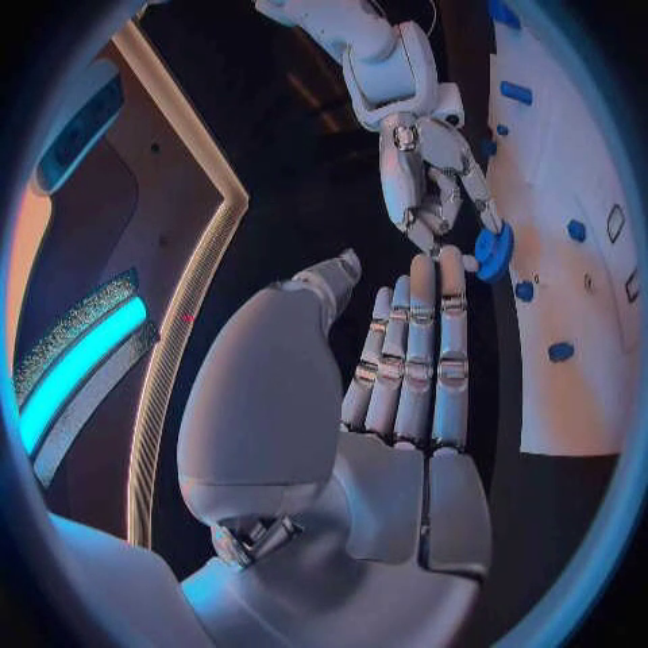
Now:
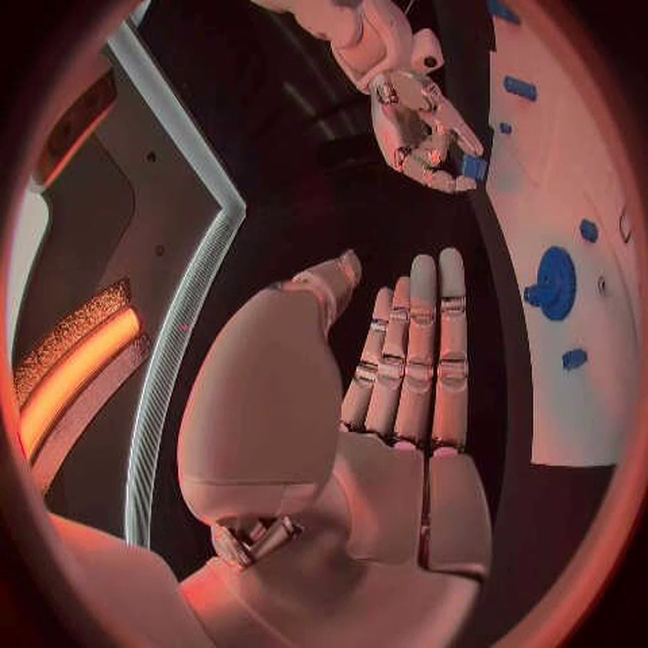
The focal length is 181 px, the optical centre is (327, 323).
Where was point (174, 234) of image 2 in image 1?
[177, 225]
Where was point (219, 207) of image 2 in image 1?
[221, 198]
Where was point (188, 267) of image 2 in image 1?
[190, 258]
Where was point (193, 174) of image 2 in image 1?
[196, 166]
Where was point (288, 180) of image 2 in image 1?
[290, 172]
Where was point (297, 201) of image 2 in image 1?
[299, 194]
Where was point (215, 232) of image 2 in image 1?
[217, 223]
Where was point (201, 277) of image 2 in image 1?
[203, 268]
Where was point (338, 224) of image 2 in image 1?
[339, 218]
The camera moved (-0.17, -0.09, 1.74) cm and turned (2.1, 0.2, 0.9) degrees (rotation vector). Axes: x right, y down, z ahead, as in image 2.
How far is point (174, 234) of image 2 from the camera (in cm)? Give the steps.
Same point in image 1: (177, 225)
Lens distortion: too large to triangulate
Estimated depth: about 113.2 cm
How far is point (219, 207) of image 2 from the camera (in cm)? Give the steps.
Same point in image 1: (221, 198)
Lens distortion: too large to triangulate
Estimated depth: about 144.1 cm
